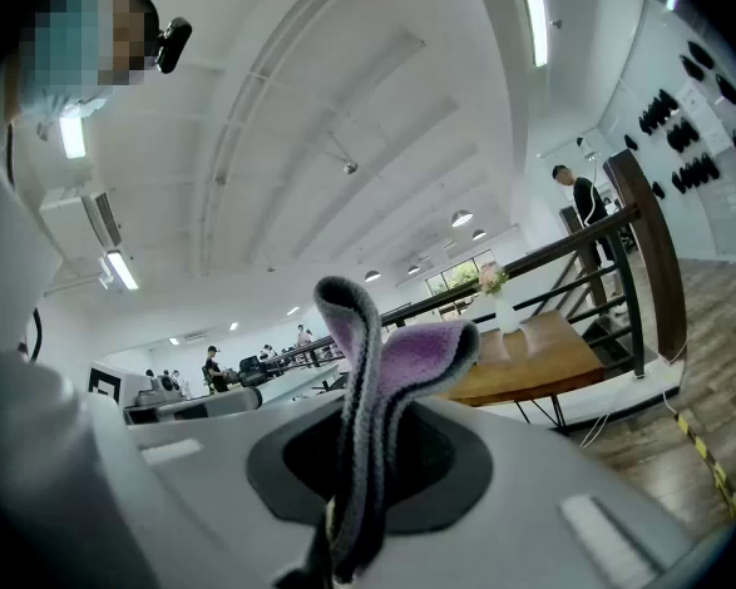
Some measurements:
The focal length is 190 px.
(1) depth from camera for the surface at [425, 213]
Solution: around 544.6 centimeters
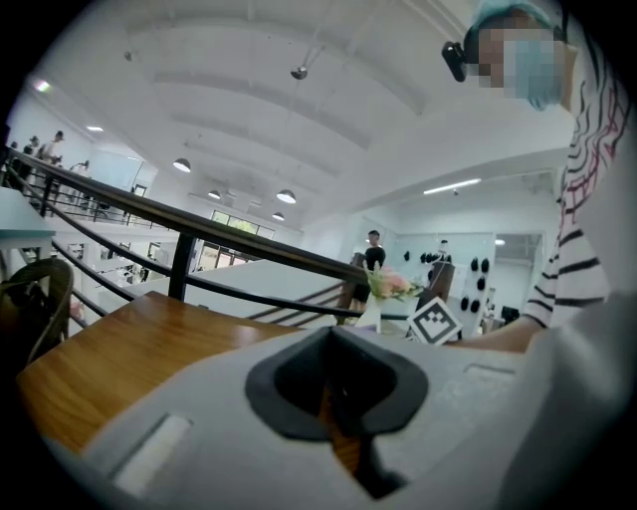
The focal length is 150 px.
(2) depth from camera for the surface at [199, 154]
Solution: around 363.1 centimeters
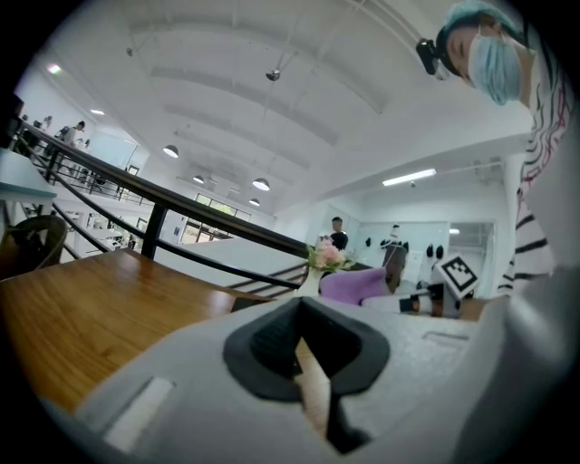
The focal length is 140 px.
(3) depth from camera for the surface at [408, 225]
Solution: around 309.5 centimeters
